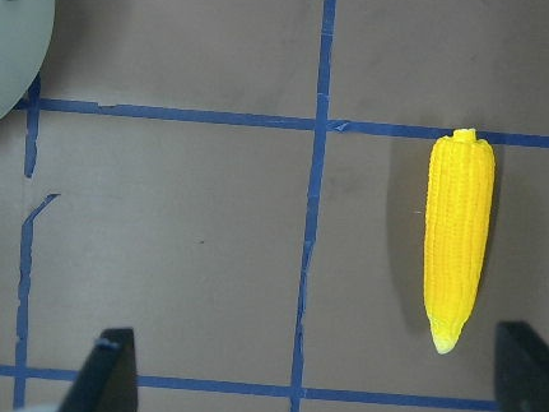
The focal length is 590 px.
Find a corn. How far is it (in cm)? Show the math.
Pixel: (461, 162)
Opposite edges: (446, 353), (465, 129)
Span in the image = √((465 - 446)² + (353 - 129)²) = 225 px
Real span ≈ 18.5 cm
Distance = focal length · real span / span in the image = 590 · 18.5 / 225 = 48.5 cm
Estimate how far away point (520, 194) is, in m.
0.503
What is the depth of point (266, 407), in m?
0.518
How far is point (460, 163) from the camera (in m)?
0.457
